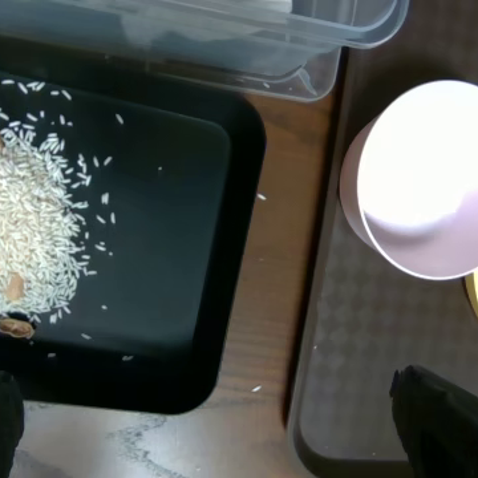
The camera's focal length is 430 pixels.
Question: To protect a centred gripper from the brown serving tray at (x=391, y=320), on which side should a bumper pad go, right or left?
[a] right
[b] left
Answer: [a] right

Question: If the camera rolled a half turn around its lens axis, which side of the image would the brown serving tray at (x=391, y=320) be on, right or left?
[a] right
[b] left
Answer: [b] left

